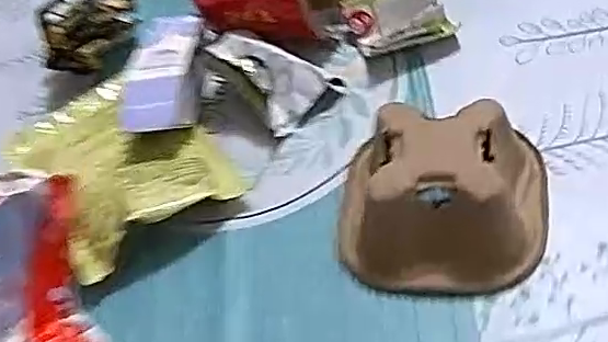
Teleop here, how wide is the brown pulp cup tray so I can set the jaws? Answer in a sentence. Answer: The breadth of the brown pulp cup tray is about 101 millimetres.
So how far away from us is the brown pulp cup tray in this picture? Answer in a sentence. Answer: The distance from the camera to the brown pulp cup tray comes out to 288 millimetres.
